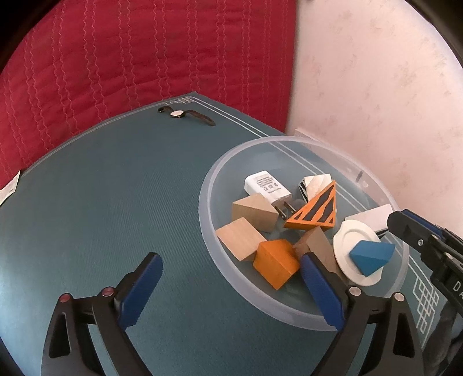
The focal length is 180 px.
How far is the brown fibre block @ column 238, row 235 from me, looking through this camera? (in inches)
5.0 inches.
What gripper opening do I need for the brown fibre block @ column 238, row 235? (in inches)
1.1 inches.
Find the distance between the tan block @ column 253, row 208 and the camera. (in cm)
14.3 centimeters.
